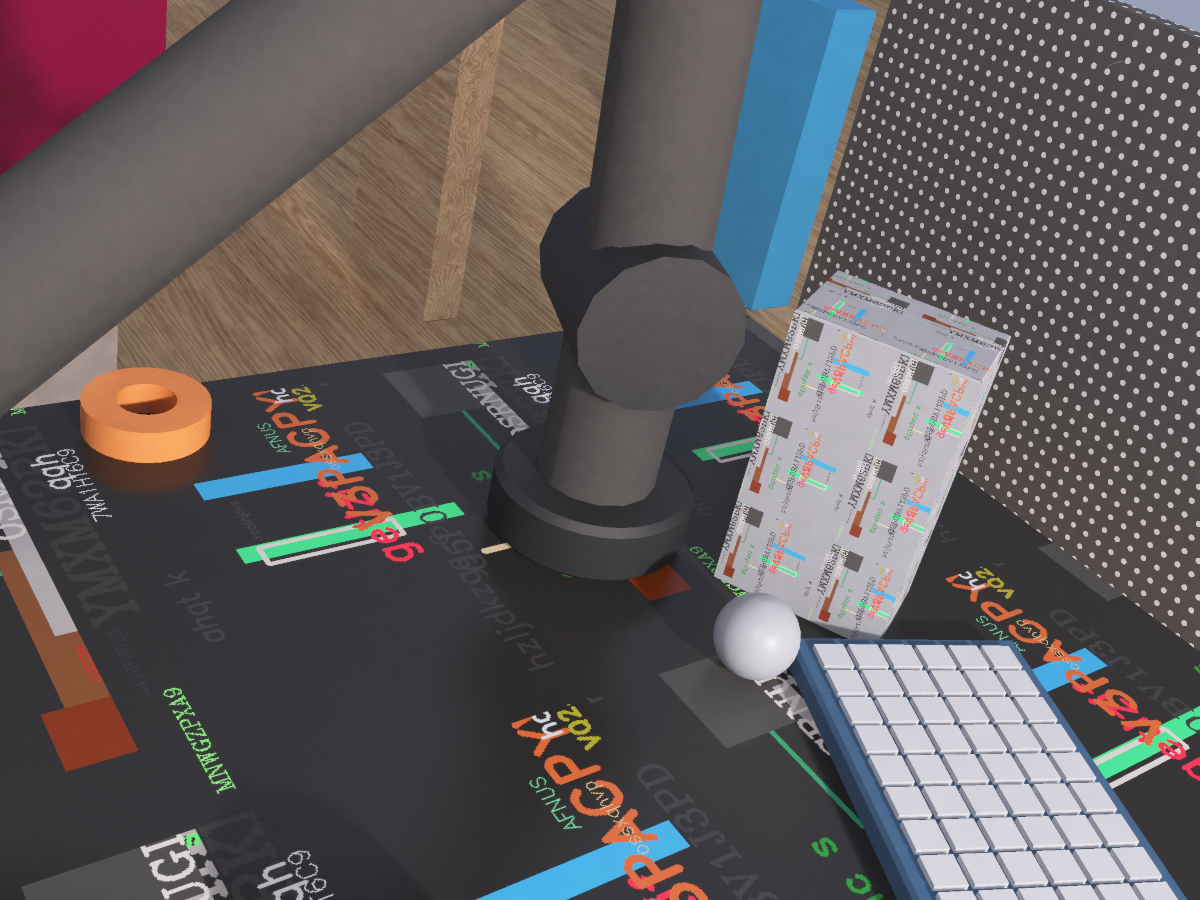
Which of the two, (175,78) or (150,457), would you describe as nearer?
(175,78)

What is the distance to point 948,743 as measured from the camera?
0.635 metres

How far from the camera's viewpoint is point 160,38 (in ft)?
7.950

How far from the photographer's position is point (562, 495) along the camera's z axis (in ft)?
2.338

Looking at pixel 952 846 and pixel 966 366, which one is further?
pixel 966 366

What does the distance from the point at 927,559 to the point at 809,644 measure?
14.6 centimetres

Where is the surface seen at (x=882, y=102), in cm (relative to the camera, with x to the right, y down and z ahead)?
(20.7, -25.5, 99.5)

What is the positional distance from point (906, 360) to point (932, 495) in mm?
70

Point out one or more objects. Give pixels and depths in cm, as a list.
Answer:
- box (857, 453): 66.8 cm

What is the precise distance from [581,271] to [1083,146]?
0.403 metres

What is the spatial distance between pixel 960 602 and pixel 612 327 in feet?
0.903

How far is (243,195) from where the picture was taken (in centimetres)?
49.1

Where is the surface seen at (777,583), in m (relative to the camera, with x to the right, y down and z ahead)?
(0.094, 0.071, 0.720)

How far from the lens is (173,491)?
2.322 ft

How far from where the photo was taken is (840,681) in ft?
2.157

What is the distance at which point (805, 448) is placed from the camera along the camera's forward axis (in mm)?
680

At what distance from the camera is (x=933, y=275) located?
98.4cm

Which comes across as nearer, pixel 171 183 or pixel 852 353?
pixel 171 183
